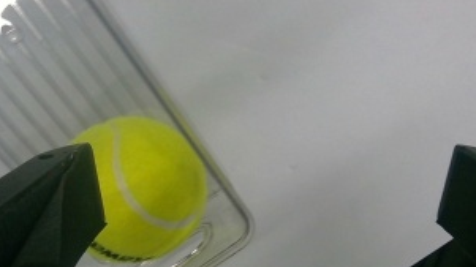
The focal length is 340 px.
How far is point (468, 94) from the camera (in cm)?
21.9
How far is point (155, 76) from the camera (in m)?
0.182
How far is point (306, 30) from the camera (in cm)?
19.0
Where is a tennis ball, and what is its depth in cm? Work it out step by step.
Position in the image: (151, 168)
Edges: (133, 115), (153, 256)
Size in pixels = √((153 − 133)² + (256 − 115)²) = 142 px
Actual size ≈ 6.0 cm
Distance from the camera = focal length × actual size / size in pixels = 340 × 6.0 / 142 = 14.4 cm
